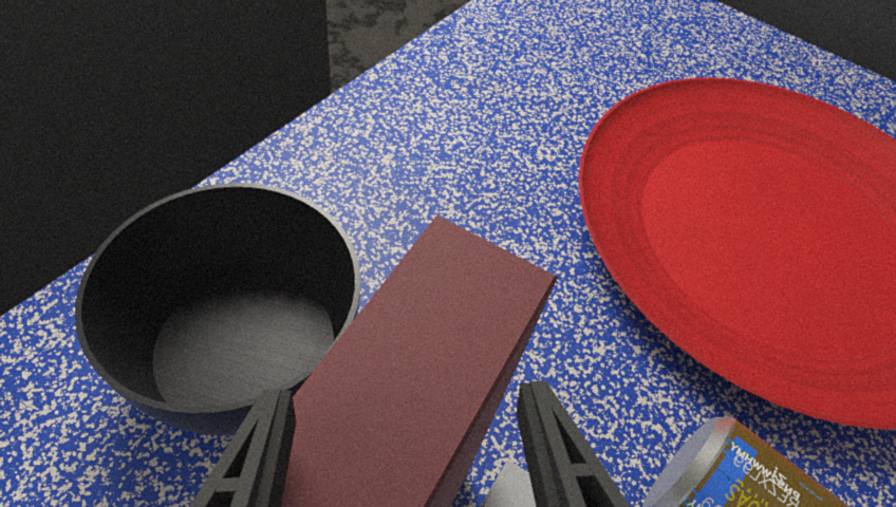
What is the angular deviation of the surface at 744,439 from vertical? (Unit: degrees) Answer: 65
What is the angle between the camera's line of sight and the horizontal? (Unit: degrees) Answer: 53
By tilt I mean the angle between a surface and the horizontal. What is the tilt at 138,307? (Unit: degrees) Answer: 75
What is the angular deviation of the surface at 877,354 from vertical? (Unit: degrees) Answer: 76
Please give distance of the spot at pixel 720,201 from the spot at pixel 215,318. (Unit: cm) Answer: 28
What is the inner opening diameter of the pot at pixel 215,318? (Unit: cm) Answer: 10
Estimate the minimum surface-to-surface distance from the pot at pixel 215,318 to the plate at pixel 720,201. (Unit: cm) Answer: 12
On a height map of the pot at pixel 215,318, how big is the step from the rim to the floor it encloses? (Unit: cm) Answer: 5
